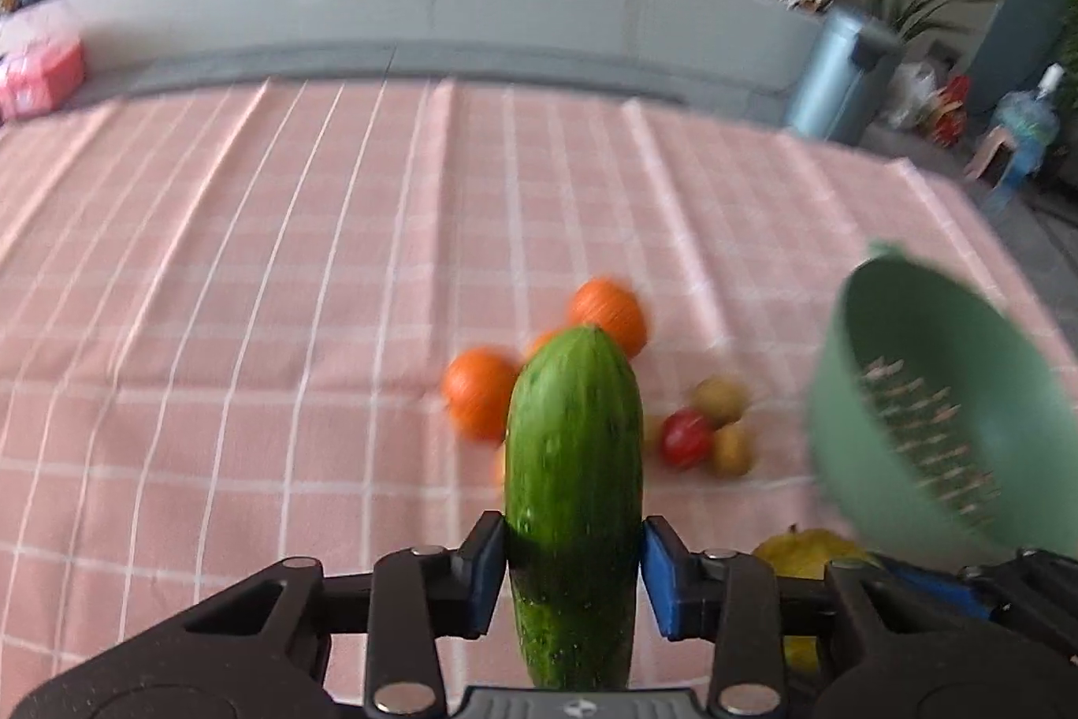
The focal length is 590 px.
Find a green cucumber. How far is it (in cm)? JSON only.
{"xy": [574, 423], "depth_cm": 11.9}
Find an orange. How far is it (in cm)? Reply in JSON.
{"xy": [478, 384], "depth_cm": 25.2}
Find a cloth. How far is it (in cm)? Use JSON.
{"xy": [211, 306], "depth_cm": 29.0}
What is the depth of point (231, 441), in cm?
24.7
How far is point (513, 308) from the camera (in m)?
0.331
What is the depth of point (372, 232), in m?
0.348
